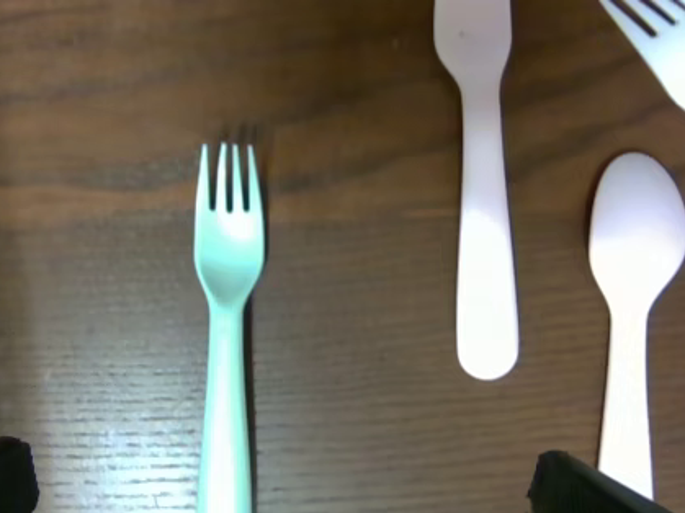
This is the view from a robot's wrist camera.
Prompt: how far ahead of the gripper tips is the spoon at pixel x=640, y=223 along its axis
Answer in cm. Leave out the unit.
Response: 11.3

Prompt: State the lateral offset of the spoon at pixel x=640, y=223 with respect to the gripper tips. Answer in cm.
Response: 13.1 to the right

